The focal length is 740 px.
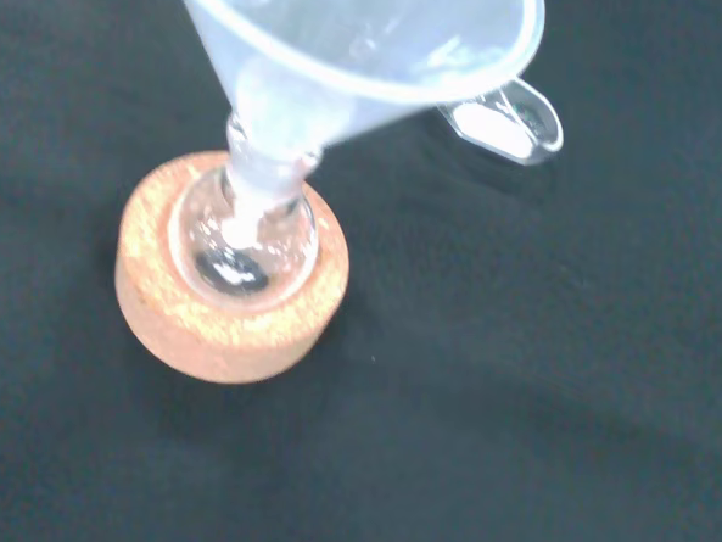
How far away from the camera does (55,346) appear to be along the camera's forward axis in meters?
0.248

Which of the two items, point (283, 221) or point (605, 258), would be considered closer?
point (283, 221)

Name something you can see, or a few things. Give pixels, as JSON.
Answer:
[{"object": "cone", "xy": [362, 51]}]

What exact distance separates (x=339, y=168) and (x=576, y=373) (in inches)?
5.32

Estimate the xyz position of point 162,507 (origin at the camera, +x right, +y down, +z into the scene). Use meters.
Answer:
(-0.063, 0.075, 0.236)

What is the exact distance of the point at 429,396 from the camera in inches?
11.36

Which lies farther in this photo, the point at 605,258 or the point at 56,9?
the point at 605,258

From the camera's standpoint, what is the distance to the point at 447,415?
0.943 feet

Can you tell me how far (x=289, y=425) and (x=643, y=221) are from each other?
0.220 m

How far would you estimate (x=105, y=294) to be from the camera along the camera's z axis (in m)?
0.263

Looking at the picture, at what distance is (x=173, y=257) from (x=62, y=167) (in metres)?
0.075

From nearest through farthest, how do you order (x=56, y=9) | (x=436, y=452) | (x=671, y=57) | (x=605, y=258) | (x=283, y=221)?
(x=283, y=221) → (x=436, y=452) → (x=56, y=9) → (x=605, y=258) → (x=671, y=57)

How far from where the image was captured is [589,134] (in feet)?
1.311

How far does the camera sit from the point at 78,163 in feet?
0.930

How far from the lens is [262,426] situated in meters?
0.260

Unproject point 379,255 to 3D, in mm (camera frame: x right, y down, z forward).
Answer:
(8, -7, 313)

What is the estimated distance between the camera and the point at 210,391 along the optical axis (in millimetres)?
259

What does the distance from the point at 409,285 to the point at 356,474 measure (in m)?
0.084
